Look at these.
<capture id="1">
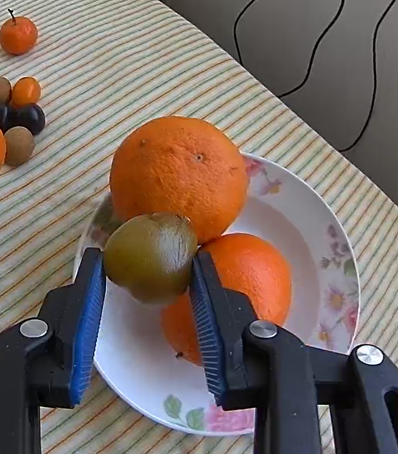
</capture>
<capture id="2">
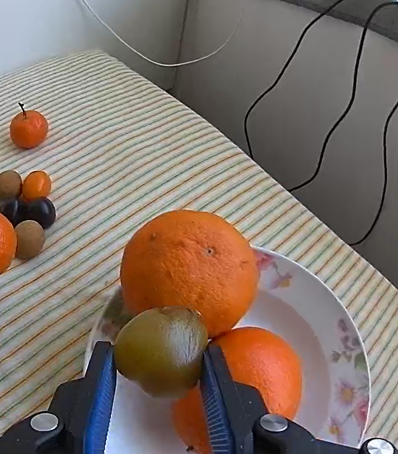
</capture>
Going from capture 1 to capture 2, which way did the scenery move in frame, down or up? down
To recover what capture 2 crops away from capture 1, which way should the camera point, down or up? down
